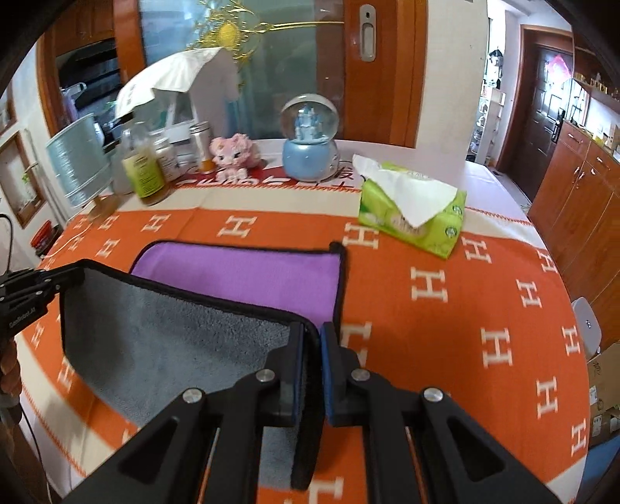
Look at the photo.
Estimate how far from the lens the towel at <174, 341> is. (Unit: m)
~0.172 metres.
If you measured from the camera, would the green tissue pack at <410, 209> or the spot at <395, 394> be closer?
The spot at <395, 394>.
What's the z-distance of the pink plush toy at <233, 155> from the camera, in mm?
~391 millimetres.
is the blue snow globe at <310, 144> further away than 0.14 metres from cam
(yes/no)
Yes.
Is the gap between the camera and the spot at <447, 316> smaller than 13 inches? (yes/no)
Yes.
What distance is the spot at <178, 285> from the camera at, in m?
~0.252 metres.
